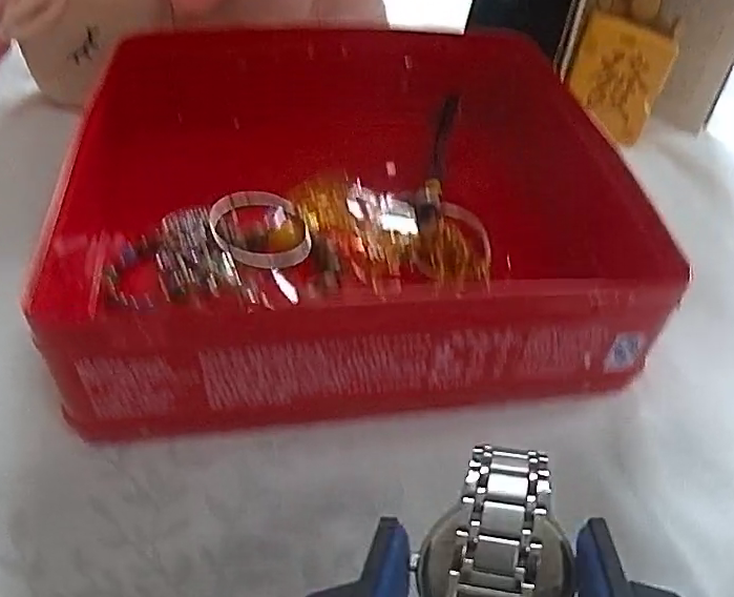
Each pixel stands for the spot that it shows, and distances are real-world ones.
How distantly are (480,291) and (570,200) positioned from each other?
150 millimetres

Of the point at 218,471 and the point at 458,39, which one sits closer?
the point at 218,471

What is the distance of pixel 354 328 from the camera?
0.21m

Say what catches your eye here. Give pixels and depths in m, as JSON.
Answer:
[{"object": "silver metal watch", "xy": [497, 577], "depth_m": 0.104}, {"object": "red tin box", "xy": [362, 367], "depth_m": 0.229}]

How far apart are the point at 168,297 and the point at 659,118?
414 millimetres

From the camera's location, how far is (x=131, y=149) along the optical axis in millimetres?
370

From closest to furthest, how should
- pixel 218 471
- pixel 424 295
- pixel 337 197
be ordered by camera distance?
1. pixel 424 295
2. pixel 218 471
3. pixel 337 197

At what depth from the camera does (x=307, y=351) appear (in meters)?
0.22

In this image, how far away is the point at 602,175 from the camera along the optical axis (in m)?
0.30

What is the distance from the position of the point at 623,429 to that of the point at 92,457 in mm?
221

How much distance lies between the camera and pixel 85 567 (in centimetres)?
20.0

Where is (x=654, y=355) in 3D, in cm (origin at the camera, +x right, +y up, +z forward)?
(13.9, -2.6, 29.0)

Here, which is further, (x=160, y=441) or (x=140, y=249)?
(x=140, y=249)

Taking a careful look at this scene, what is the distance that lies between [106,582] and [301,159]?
257 millimetres

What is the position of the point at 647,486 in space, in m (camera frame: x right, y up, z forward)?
(0.114, -0.076, 0.239)

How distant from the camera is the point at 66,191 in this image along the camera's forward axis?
9.63 inches

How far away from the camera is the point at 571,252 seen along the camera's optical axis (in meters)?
0.33

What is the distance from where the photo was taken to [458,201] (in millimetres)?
360
